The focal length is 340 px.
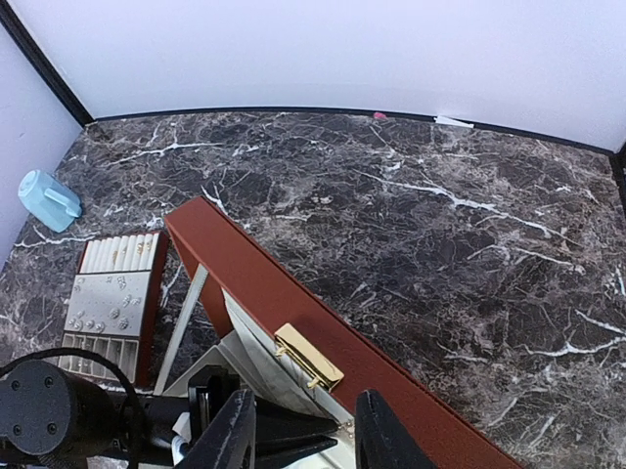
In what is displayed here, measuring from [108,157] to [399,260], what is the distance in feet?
1.912

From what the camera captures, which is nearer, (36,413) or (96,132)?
(36,413)

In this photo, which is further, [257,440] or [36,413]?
[257,440]

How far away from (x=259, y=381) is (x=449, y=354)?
195 millimetres

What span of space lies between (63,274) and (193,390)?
438mm

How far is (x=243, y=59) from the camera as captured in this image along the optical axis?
1.631 feet

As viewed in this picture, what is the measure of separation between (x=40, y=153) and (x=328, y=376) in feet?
2.802

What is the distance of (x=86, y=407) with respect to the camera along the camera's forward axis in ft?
0.471

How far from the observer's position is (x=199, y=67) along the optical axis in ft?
1.742

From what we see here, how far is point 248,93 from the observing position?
564mm

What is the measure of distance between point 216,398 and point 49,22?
2.516ft

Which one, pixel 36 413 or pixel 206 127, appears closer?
pixel 36 413

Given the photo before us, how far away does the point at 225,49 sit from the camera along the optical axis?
48.4 centimetres

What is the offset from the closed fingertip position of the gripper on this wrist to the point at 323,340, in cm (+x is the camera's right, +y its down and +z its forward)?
(0.8, -0.6, 4.7)

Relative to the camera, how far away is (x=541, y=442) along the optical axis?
0.793 feet

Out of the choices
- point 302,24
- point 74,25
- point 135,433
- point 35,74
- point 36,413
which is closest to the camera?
point 36,413

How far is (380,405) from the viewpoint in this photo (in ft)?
0.266

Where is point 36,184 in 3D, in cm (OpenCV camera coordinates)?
(-45.4, -8.7, 44.1)

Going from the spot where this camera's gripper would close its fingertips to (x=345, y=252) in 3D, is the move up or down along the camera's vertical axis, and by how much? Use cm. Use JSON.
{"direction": "up", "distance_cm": 3.2}

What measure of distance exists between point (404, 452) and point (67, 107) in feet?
3.089

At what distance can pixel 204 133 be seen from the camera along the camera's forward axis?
1.817 feet

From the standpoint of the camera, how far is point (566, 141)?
0.426 meters

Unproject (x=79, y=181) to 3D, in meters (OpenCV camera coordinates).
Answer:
(-0.462, -0.111, 0.580)

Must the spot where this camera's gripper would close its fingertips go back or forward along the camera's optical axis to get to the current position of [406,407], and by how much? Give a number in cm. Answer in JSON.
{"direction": "forward", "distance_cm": 2.9}

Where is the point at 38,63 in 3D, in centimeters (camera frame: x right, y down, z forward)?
(-61.5, -40.0, 53.7)

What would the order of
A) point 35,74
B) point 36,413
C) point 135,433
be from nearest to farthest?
1. point 36,413
2. point 135,433
3. point 35,74

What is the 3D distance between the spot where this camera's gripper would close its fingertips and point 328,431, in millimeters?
150
